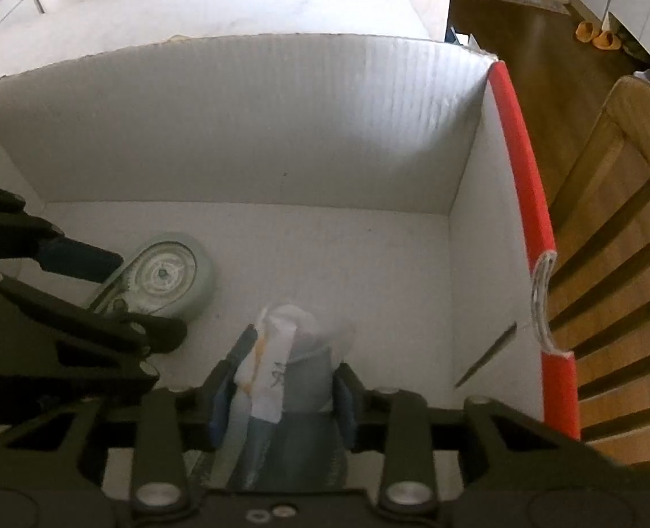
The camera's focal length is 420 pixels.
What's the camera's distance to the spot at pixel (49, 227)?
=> ~15.4 centimetres
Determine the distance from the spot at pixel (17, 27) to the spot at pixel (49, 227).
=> ~58.0 centimetres
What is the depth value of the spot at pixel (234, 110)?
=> ~19.0 centimetres
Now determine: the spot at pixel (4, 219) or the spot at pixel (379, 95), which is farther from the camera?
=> the spot at pixel (379, 95)
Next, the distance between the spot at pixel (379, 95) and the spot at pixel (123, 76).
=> ~12.0 centimetres
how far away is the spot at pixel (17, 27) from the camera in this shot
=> ~45.0 centimetres
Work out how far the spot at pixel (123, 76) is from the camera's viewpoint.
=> ~17.1 centimetres
